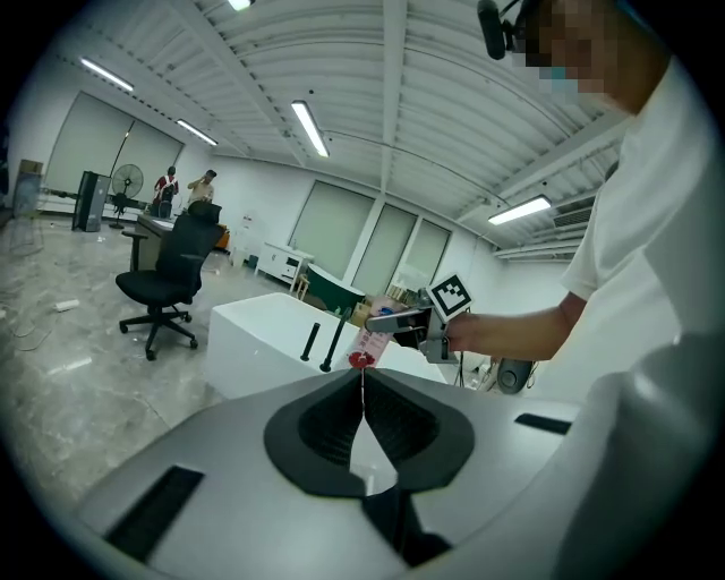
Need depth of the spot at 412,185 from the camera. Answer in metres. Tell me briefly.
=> Depth: 3.03 m.
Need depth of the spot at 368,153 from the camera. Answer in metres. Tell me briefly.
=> Depth: 2.56 m.
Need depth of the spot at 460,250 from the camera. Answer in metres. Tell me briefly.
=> Depth: 3.54 m.
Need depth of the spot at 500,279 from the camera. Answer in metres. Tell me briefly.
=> Depth: 3.52 m.
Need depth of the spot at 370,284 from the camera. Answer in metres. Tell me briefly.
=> Depth: 3.83 m.
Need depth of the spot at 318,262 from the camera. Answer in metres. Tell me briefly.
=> Depth: 3.85 m.
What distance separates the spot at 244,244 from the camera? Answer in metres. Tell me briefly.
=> 3.57 m, roughly.
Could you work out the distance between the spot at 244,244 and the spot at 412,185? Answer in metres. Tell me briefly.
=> About 4.01 m.
